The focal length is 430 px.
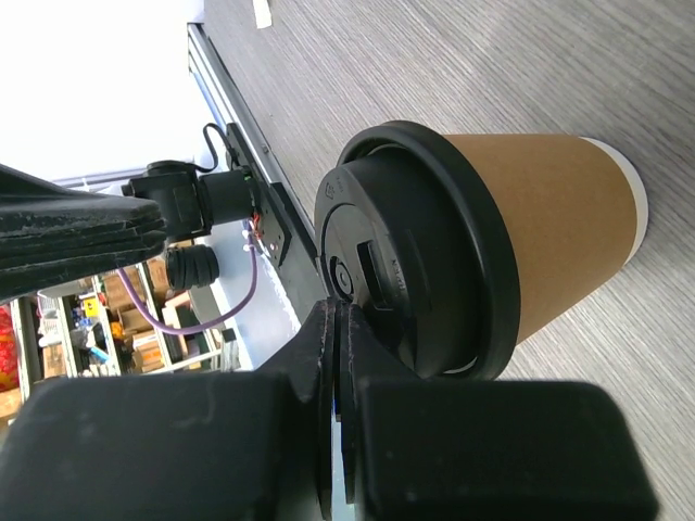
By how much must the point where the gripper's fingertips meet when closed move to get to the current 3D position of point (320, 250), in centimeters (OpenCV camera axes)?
(-0.8, -2.2, 1.1)

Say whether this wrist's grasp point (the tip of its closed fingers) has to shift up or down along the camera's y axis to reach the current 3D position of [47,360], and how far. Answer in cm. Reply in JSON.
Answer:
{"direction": "down", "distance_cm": 81.7}

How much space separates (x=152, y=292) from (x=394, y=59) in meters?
4.247

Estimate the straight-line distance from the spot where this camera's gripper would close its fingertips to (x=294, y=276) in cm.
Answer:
35.5

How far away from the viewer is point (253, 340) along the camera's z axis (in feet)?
2.559

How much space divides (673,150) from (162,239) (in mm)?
169

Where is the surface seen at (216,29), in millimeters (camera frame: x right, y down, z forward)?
(-169, -294, 539)

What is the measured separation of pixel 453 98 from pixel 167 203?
1.117 feet

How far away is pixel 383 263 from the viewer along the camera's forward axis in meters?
0.112

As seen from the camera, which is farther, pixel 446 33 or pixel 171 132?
pixel 171 132

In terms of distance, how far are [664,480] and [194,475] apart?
0.714ft

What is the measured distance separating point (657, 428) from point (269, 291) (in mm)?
495

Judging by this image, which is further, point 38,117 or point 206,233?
point 38,117

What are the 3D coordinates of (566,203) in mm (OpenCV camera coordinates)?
(62, -16, 121)

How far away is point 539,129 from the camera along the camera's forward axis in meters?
0.186

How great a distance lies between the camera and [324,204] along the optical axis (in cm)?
14.4

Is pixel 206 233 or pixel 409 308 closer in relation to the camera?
pixel 409 308

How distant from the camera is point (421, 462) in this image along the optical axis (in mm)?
31

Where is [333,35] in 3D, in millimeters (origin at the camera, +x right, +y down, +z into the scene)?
(-11, -164, 308)

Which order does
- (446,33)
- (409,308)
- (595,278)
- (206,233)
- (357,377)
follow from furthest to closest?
(206,233) → (446,33) → (595,278) → (409,308) → (357,377)

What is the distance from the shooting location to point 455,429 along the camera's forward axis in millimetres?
32

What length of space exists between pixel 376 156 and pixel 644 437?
0.167 meters

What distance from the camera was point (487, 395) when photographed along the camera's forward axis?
0.112 ft

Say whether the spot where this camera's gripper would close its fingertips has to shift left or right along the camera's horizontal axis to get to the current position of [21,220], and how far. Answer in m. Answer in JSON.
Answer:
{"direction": "left", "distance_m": 0.071}

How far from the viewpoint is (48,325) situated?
11.647 ft

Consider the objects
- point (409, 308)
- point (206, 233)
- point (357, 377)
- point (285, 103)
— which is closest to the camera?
point (357, 377)

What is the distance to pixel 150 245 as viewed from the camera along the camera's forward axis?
116 millimetres
